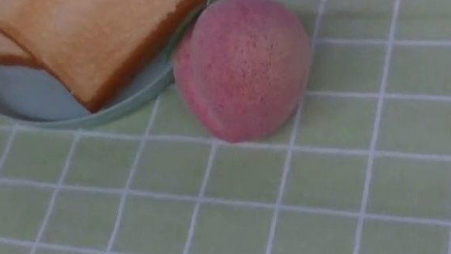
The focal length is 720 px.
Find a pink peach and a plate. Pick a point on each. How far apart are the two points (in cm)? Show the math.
Pink peach: pixel (243, 55), depth ≈ 38.1 cm
Plate: pixel (19, 91), depth ≈ 49.5 cm
Difference in the image plane ≈ 15.4 cm
Depth difference = 49.5 − 38.1 = 11.4 cm
Distance = √(difference in the image plane² + depth difference²) = √(15.4² + 11.4²) = 19.2 cm
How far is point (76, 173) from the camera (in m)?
0.457
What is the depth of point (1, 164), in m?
0.476
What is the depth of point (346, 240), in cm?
38.9
